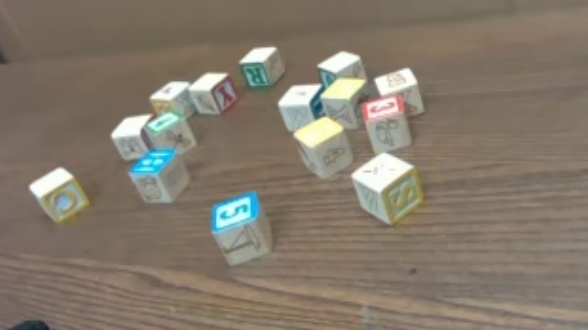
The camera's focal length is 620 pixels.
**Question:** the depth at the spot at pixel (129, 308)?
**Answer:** The spot at pixel (129, 308) lies at roughly 41.8 cm from the camera.

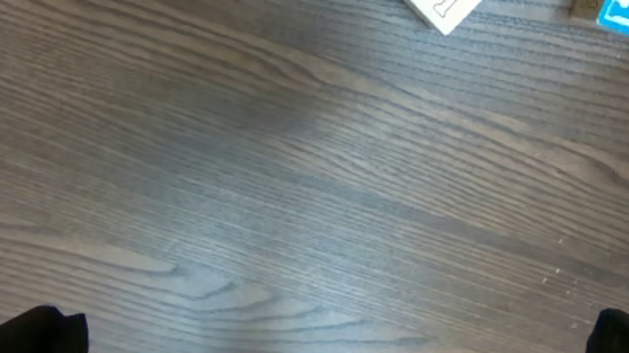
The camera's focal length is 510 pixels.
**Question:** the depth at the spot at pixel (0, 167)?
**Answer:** The spot at pixel (0, 167) lies at roughly 31.9 cm from the camera.

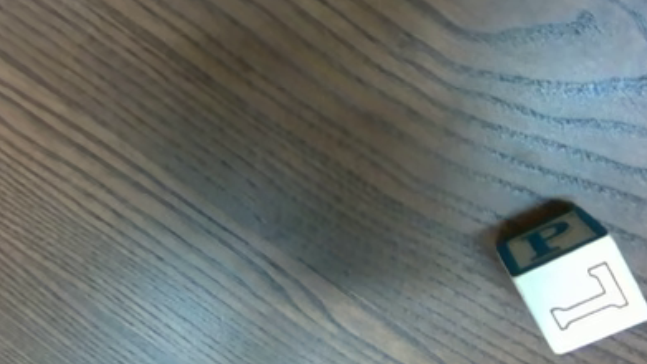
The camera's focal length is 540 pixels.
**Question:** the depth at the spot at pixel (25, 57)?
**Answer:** The spot at pixel (25, 57) lies at roughly 19.5 cm from the camera.

